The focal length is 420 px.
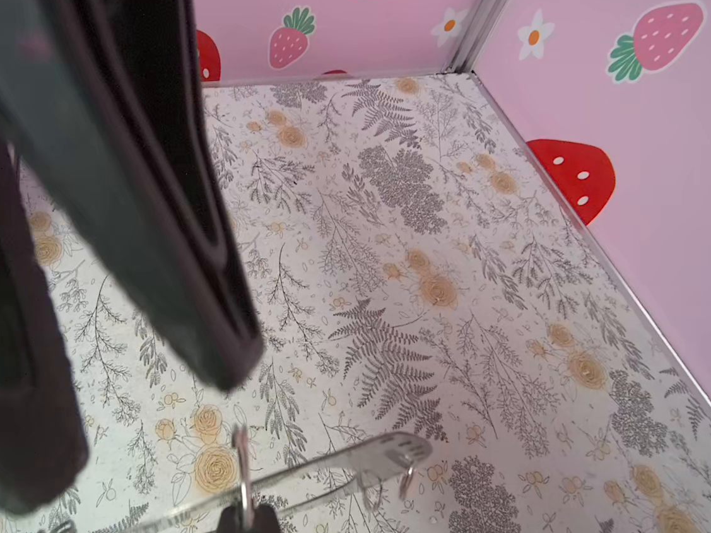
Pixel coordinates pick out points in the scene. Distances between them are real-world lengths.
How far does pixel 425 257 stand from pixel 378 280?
0.074 metres

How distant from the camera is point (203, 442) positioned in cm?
35.8

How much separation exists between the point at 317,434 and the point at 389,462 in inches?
2.70

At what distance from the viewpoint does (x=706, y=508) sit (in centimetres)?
48.9

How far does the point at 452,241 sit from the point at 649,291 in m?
0.251

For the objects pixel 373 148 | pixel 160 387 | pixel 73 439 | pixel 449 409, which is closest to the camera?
pixel 73 439

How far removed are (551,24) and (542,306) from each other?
400 mm

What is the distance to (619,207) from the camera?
25.95 inches

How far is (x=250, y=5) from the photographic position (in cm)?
61.7

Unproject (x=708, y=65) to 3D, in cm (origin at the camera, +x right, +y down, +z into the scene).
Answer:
(35.7, -19.7, 57.0)

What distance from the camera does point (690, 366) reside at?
585 mm

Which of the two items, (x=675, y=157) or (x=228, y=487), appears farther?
(x=675, y=157)

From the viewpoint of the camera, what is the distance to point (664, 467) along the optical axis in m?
0.500

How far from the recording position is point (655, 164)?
620 millimetres

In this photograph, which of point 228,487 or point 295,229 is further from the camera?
point 295,229

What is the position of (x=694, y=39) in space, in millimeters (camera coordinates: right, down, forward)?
(349, -226, 577)

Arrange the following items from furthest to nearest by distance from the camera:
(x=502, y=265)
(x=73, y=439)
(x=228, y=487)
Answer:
(x=502, y=265)
(x=228, y=487)
(x=73, y=439)

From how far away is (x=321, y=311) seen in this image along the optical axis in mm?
471

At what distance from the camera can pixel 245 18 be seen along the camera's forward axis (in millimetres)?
627

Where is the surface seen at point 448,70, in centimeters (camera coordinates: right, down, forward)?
(15.3, -32.7, 85.0)

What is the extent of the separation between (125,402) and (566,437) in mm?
436

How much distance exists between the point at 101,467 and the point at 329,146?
0.473 m

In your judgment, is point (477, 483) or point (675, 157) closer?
point (477, 483)
